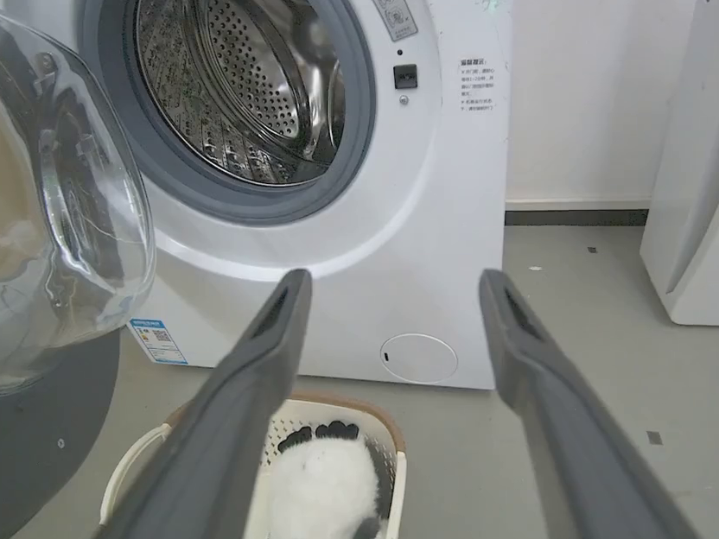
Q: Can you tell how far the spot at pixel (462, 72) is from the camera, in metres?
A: In this image, the depth of the spot at pixel (462, 72) is roughly 0.369 m.
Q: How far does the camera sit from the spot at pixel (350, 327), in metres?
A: The estimated depth of the spot at pixel (350, 327) from the camera is 0.617 m.
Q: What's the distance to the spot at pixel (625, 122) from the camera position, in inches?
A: The spot at pixel (625, 122) is at a depth of 31.8 in.
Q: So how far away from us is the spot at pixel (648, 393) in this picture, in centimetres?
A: The range from the camera to the spot at pixel (648, 393) is 61.5 cm.
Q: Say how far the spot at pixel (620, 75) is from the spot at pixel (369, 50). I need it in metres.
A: Taking depth into account, the spot at pixel (620, 75) and the spot at pixel (369, 50) are 0.628 m apart.
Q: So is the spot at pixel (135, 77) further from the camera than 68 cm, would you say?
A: no
